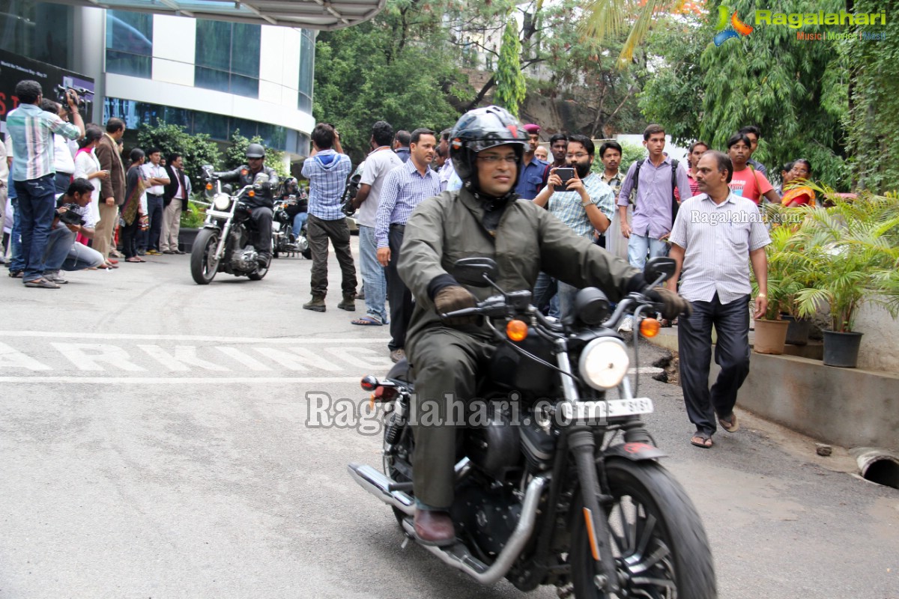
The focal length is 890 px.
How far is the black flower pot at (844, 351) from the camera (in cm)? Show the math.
Edges: (823, 336), (862, 336)
Physical span ≈ 27.9 cm
Apparent span = 862 − 823 = 39 px
Depth = focal length × physical span ÷ apparent span = 890 × 27.9 ÷ 39 = 636.7 cm
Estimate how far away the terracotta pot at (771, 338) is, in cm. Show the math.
Edges: (770, 319), (770, 354)
Physical span ≈ 27.0 cm
Apparent span = 354 − 319 = 35 px
Depth = focal length × physical span ÷ apparent span = 890 × 27.0 ÷ 35 = 686.6 cm
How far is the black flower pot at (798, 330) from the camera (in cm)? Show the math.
Edges: (796, 317), (796, 345)
Physical span ≈ 22.7 cm
Apparent span = 345 − 317 = 28 px
Depth = focal length × physical span ÷ apparent span = 890 × 22.7 ÷ 28 = 721.5 cm
